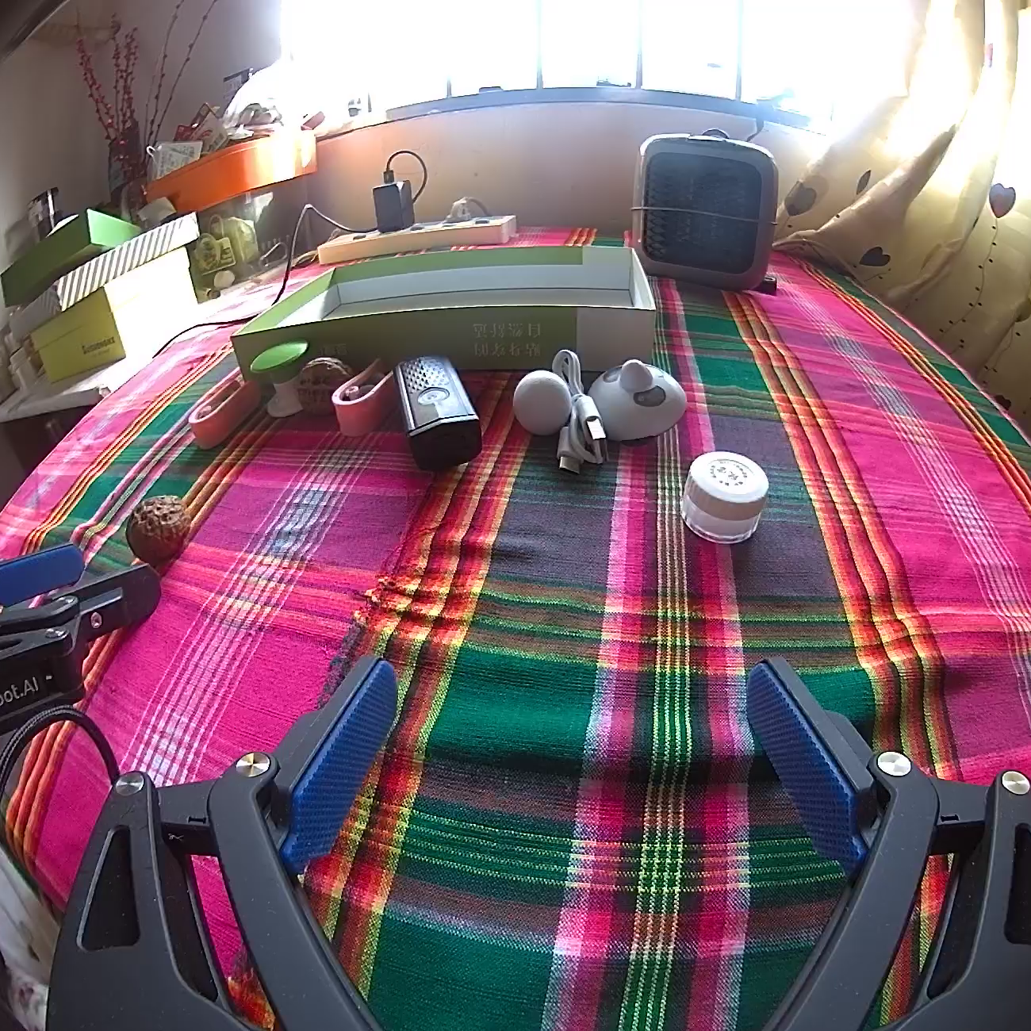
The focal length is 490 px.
Prompt: nearer the camera? the plaid cloth or the white-lidded jar
A: the plaid cloth
B: the white-lidded jar
Response: B

Prompt: how wide would u say the white-lidded jar is
A: 0.027 m
B: 0.015 m
Response: A

Prompt: dist the white-lidded jar at (725, 496) to the grey heater at (705, 211)?
A: 0.301 m
B: 0.111 m
C: 0.182 m
D: 0.067 m
Response: A

Prompt: What's the range from the camera to the grey heater?
A: 0.104 m
B: 0.313 m
C: 0.543 m
D: 0.180 m
Response: B

